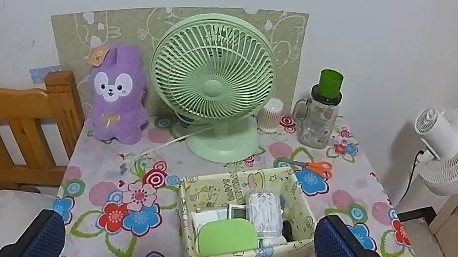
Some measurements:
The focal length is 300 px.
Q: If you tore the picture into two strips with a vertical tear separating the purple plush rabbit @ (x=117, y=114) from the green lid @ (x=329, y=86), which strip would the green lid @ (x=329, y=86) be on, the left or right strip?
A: Right
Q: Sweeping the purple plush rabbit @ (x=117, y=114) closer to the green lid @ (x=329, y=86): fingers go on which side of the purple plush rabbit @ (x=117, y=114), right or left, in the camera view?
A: Left
